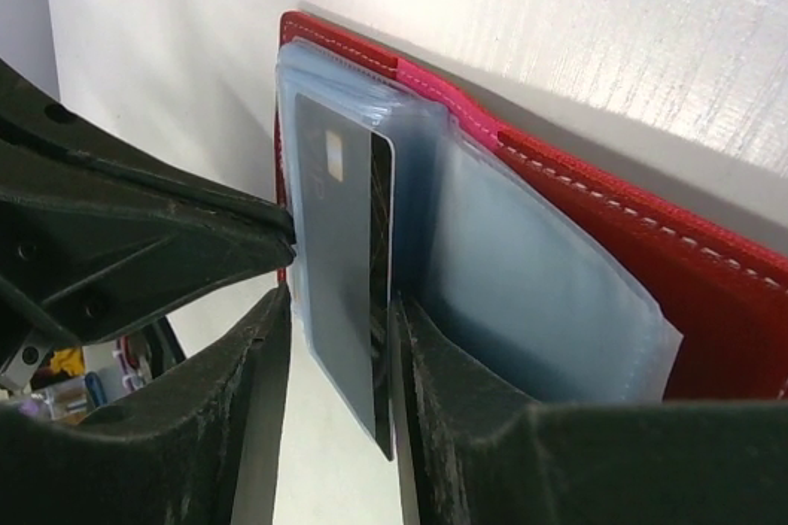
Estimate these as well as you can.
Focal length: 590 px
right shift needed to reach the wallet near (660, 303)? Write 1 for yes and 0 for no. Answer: 1
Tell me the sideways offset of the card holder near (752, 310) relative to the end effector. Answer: 61 mm to the right.
